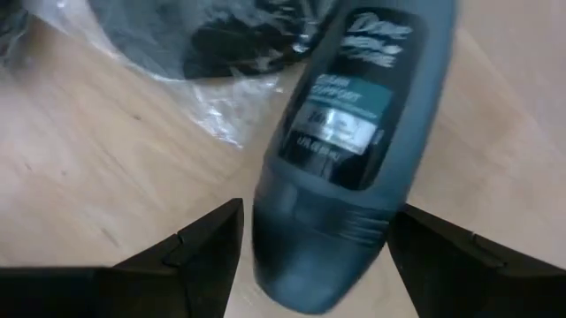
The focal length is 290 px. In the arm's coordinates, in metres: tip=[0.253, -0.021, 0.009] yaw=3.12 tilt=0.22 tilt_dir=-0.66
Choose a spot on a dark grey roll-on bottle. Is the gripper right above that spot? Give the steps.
Dark grey roll-on bottle: at (345, 159)
Where the gripper would land: (311, 209)
Gap right in the picture ≈ 0.010 m
Gap up in the picture ≈ 0.027 m
Picture right, in the arm's axes = (cos(yaw), sin(yaw)) = (cos(3.12), sin(3.12)) = (-1.000, 0.022)
Picture up, in the arm's axes = (-sin(yaw), cos(yaw)) = (-0.022, -1.000)
Move = gap right · picture right + gap up · picture up = 0.010 · (-1.000, 0.022) + 0.027 · (-0.022, -1.000) = (-0.011, -0.027) m
New position = tip + move = (0.253, -0.021) + (-0.011, -0.027) = (0.242, -0.048) m
Length of the move = √((-0.011)² + (-0.027)²) = 0.029 m
Lined up (within 0.02 m)? 0.029 ≥ 0.02, so no
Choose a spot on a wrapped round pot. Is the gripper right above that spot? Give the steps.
Wrapped round pot: at (222, 36)
Where the gripper would land: (311, 209)
Gap right in the picture ≈ -0.036 m
Gap up in the picture ≈ 0.064 m
Picture right, in the arm's axes = (cos(yaw), sin(yaw)) = (cos(3.12), sin(3.12)) = (-1.000, 0.022)
Picture up, in the arm's axes = (-sin(yaw), cos(yaw)) = (-0.022, -1.000)
Move = gap right · picture right + gap up · picture up = -0.036 · (-1.000, 0.022) + 0.064 · (-0.022, -1.000) = (0.035, -0.065) m
New position = tip + move = (0.253, -0.021) + (0.035, -0.065) = (0.288, -0.086) m
Length of the move = √(0.035² + (-0.065)²) = 0.074 m
Lined up (within 0.02 m)? 0.074 ≥ 0.02, so no
